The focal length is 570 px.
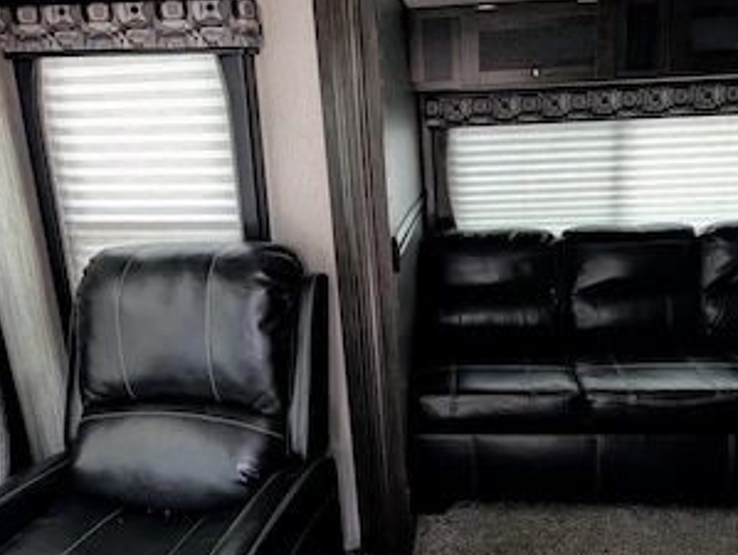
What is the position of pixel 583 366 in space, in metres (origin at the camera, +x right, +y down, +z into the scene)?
(0.92, 0.37, 2.35)

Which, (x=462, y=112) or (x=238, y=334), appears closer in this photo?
(x=238, y=334)

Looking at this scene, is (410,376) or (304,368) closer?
(304,368)

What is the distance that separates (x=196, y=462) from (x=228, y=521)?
193mm

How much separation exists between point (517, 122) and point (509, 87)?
0.91ft

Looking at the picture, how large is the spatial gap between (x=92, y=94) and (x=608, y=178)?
240 centimetres

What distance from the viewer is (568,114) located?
278 centimetres

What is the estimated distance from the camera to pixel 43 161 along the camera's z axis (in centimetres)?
207

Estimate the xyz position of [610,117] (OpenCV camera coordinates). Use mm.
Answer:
(1243, -818, 2757)

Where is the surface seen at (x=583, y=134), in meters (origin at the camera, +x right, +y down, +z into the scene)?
(1.15, -0.76, 2.88)

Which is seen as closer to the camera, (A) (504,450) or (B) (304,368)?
(B) (304,368)

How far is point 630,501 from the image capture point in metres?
2.29

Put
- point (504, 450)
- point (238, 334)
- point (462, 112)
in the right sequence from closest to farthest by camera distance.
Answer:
point (238, 334)
point (504, 450)
point (462, 112)

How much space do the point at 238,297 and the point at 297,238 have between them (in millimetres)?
361

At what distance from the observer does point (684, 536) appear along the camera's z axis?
2.10m

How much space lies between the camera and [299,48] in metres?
1.83

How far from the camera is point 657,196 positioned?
289cm

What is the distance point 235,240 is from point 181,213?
0.22 m

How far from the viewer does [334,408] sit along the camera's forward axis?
211 cm

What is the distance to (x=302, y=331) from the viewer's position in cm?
178

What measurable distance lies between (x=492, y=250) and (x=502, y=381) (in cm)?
72

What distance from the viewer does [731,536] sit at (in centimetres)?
207

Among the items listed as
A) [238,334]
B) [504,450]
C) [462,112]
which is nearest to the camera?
[238,334]
